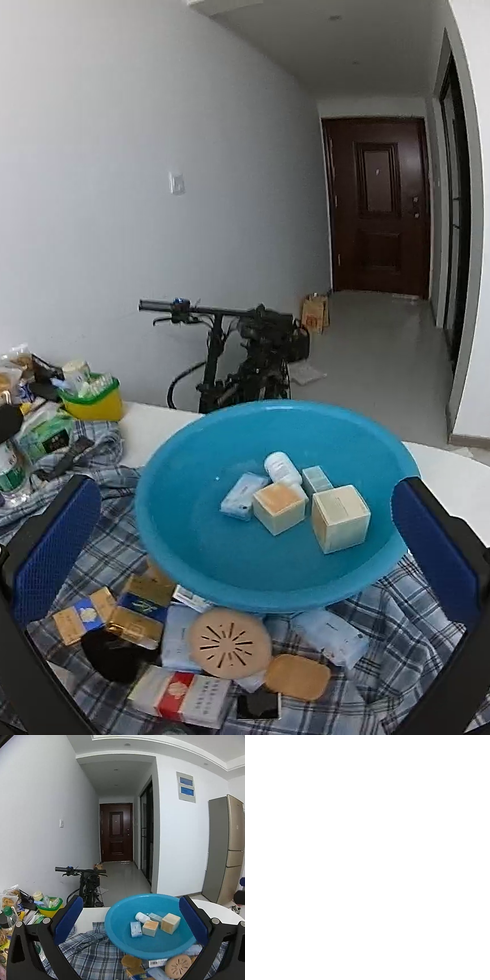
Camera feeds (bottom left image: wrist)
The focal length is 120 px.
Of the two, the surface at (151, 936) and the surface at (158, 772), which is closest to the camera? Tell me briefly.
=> The surface at (151, 936) is nearer.
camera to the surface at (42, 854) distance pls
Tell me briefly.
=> 0.860 meters or so.
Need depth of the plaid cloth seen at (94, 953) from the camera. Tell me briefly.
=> Maybe 0.281 meters.
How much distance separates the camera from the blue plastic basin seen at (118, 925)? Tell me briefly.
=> Roughly 0.389 meters.
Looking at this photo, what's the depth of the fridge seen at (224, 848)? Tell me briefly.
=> It's about 1.208 meters away.
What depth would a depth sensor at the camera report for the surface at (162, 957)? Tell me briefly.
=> The surface at (162, 957) sits about 0.191 meters away.
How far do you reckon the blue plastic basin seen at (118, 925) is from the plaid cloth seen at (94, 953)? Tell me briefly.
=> That's roughly 0.150 meters.
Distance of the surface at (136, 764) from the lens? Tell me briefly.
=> 1.620 meters, roughly.
